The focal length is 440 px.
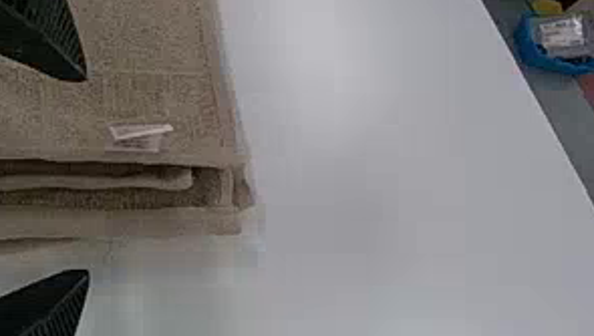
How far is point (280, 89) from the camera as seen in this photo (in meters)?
0.287

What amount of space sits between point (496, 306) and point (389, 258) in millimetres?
71

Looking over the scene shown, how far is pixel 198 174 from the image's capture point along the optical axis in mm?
216

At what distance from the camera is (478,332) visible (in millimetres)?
256

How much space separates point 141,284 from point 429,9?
12.42 inches

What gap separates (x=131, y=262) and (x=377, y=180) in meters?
0.155

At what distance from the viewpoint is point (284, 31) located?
0.311 meters

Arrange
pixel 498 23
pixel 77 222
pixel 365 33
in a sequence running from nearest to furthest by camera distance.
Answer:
pixel 77 222, pixel 365 33, pixel 498 23

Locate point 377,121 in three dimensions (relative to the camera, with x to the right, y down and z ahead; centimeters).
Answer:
(5.3, -3.1, 30.3)

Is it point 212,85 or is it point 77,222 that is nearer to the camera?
point 77,222

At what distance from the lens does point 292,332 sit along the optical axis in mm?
219

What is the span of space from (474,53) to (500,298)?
19.9 centimetres

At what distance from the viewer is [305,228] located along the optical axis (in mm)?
248

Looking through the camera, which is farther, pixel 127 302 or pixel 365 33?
pixel 365 33

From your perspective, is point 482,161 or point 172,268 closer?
point 172,268

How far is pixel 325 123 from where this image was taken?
0.940ft

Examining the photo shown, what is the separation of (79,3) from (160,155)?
108 mm

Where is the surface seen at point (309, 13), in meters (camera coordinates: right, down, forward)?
(0.008, -0.115, 0.328)

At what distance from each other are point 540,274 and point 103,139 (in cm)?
27.3

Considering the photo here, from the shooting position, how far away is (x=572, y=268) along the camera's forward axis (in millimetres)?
302

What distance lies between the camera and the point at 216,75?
241mm

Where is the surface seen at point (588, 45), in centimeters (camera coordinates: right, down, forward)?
(112.3, -47.6, 180.7)

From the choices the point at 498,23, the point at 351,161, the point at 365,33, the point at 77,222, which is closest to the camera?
the point at 77,222
